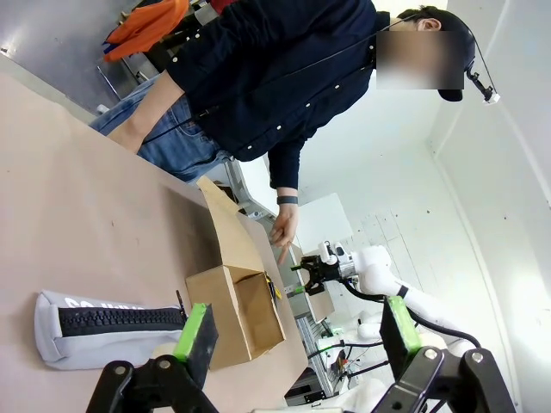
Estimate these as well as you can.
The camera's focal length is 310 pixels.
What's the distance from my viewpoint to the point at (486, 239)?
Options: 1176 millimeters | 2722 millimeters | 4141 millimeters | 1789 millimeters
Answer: 2722 millimeters
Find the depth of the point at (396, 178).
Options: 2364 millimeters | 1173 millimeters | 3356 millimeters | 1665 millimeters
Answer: 3356 millimeters
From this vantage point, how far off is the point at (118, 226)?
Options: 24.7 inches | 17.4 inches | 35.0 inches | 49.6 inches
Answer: 17.4 inches
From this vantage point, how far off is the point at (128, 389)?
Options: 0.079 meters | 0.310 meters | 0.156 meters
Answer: 0.079 meters
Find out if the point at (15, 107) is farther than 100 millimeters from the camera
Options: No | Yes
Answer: Yes
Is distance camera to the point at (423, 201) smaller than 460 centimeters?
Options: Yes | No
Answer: Yes
